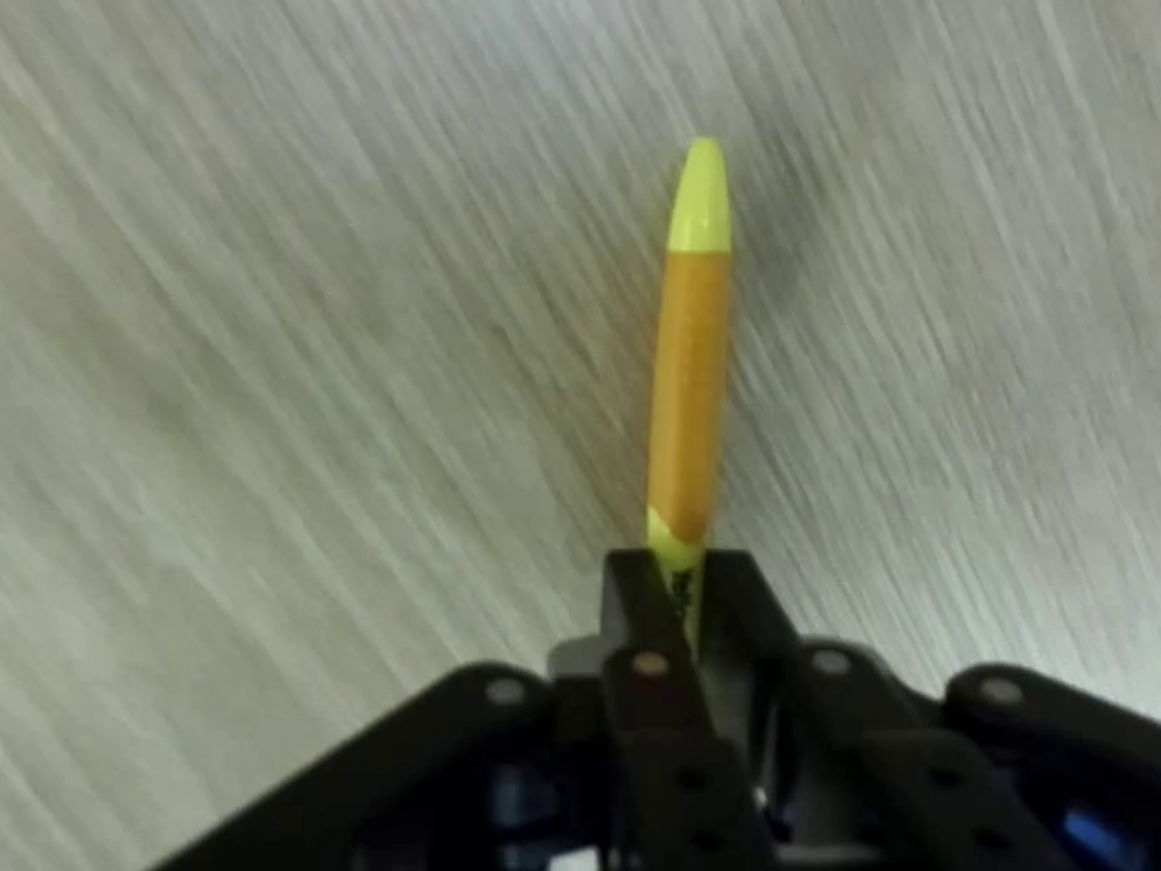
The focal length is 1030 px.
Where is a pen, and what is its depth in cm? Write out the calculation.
Position in the image: (692, 378)
Edge pixels: (651, 390), (726, 396)
Apparent size = √((726 − 651)² + (396 − 390)²) = 75 px
Real size ≈ 1.2 cm
Depth = focal length × real size / apparent size = 1030 × 1.2 / 75 = 16.5 cm
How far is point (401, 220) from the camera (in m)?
0.159
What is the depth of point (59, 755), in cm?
18.8
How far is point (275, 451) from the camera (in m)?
0.170
